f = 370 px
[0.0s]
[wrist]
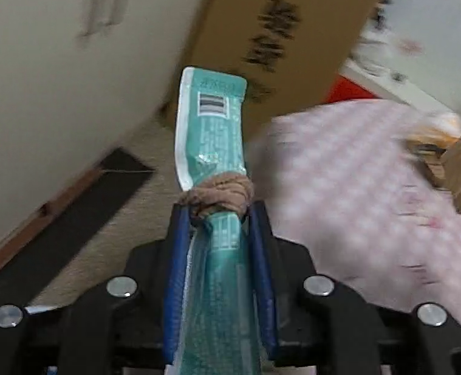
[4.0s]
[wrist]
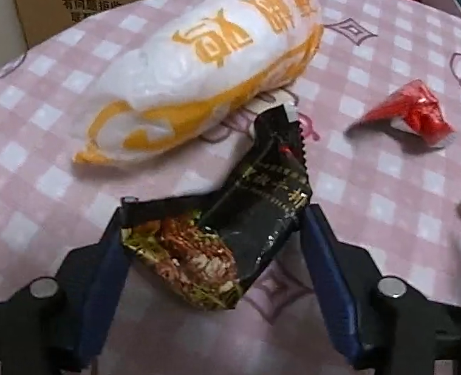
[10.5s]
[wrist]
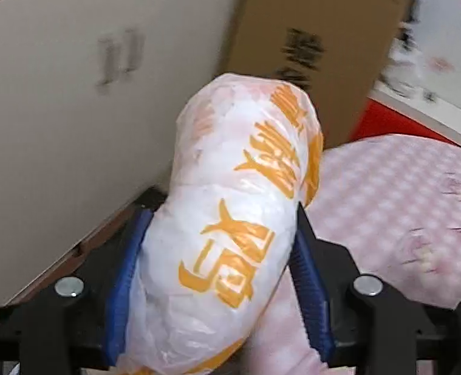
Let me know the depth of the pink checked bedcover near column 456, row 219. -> The camera is 350 millimetres from the pink checked bedcover near column 456, row 219.
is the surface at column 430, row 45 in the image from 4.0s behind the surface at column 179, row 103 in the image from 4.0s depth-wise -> yes
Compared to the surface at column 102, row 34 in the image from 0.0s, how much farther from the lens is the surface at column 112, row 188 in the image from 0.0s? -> by 416 millimetres
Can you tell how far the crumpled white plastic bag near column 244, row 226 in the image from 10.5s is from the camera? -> Approximately 95 millimetres.
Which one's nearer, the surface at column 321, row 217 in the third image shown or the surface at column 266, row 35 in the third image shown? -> The surface at column 321, row 217 in the third image shown is closer.
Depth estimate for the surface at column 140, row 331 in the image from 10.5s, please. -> Around 87 millimetres.
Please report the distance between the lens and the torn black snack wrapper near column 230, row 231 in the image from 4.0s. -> Roughly 111 millimetres from the viewpoint.
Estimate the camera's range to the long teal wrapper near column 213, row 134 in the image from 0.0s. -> That's 155 millimetres.
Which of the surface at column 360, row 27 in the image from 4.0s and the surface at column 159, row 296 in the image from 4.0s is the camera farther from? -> The surface at column 360, row 27 in the image from 4.0s is more distant.
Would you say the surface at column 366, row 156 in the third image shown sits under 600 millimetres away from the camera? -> yes
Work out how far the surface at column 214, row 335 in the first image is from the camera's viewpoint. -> It's about 97 millimetres away.
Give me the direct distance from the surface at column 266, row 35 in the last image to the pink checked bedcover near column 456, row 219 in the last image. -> Just about 812 millimetres.
